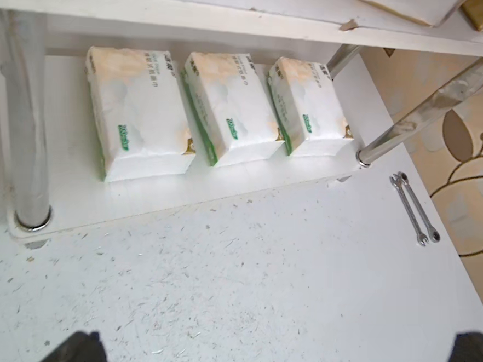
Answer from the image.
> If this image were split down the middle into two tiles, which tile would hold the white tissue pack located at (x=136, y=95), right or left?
Left
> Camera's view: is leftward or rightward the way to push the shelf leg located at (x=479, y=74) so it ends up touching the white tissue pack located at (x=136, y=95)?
Leftward
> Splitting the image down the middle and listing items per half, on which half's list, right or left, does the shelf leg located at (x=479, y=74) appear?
Right
